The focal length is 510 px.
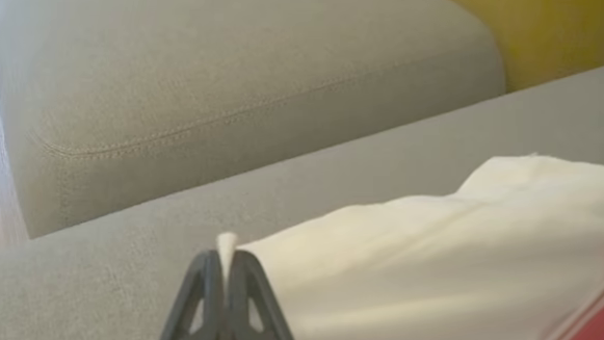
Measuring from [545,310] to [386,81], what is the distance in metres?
0.420

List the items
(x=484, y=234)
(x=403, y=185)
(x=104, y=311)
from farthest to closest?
(x=403, y=185) → (x=104, y=311) → (x=484, y=234)

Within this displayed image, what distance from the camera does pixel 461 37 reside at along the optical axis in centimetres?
62.2

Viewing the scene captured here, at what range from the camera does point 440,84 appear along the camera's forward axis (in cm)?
59.1

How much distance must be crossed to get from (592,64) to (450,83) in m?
0.183

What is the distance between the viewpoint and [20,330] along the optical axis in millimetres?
240

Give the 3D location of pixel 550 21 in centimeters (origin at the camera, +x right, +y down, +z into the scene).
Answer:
(28.0, -16.7, 64.1)

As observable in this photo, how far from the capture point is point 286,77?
521mm

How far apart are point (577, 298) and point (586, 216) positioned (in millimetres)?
26

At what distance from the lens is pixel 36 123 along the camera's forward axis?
473mm

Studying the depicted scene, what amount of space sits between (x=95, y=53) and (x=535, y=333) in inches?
19.76

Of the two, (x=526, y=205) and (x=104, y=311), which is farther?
(x=104, y=311)

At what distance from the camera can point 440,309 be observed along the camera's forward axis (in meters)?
0.152

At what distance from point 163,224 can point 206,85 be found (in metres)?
0.213

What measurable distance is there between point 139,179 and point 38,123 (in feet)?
0.410

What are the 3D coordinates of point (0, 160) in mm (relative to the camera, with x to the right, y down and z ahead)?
(-626, -24, 985)

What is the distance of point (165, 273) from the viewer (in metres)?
0.273

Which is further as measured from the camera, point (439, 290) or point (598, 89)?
point (598, 89)

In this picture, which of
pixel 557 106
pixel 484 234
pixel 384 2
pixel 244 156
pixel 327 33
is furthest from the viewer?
pixel 384 2

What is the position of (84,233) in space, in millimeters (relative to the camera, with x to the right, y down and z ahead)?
(-144, 42, 320)

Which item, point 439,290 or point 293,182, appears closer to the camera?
point 439,290

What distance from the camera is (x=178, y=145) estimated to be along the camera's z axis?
463 millimetres

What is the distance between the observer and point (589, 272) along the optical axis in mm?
159
